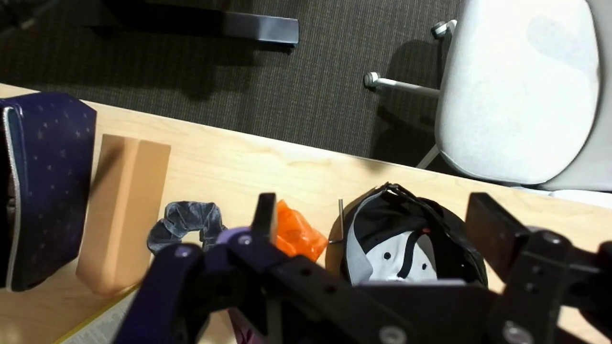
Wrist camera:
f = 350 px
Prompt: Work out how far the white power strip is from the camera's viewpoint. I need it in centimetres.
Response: I don't see any white power strip in this image.

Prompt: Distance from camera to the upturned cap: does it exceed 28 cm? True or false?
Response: true

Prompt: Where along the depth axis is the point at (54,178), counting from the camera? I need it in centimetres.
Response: around 32.2 cm

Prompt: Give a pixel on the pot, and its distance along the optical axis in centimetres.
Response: The camera can't see the pot from here.

